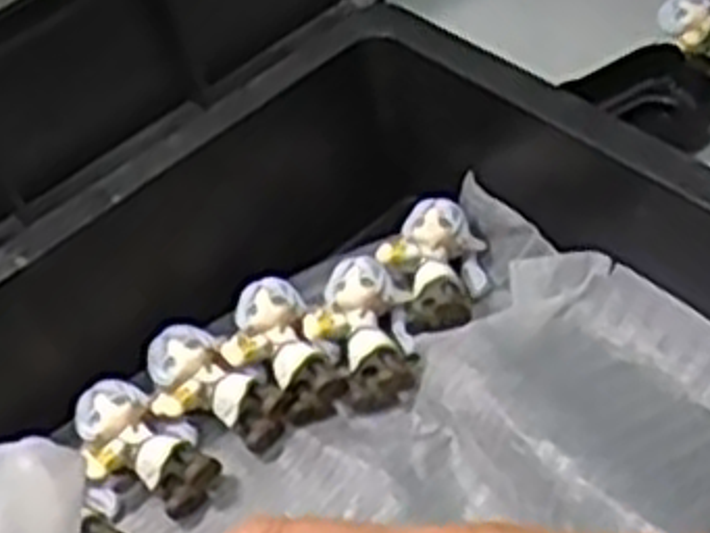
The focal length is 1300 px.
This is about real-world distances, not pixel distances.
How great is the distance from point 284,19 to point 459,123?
6.39 inches

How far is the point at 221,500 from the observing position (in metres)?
0.50

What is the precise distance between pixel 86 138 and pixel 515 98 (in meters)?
0.22

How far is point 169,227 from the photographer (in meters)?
0.54

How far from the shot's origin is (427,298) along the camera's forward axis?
523 mm

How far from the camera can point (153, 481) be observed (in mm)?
491

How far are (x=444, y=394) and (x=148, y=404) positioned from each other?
11.5 centimetres

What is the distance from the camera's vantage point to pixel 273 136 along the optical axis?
0.55 meters

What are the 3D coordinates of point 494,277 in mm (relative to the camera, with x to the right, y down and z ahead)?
(59, 5, 544)

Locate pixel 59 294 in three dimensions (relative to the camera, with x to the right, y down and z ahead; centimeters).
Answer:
(-11.5, 1.1, 51.8)

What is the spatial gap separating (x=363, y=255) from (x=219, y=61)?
151 millimetres

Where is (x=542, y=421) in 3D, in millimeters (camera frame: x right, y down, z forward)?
(67, 55, 457)

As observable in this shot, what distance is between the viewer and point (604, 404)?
1.523 feet

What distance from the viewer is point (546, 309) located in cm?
50.4

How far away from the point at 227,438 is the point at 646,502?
0.553ft

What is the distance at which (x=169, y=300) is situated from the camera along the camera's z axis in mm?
548

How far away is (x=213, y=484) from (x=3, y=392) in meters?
0.09

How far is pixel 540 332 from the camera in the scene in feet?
1.63
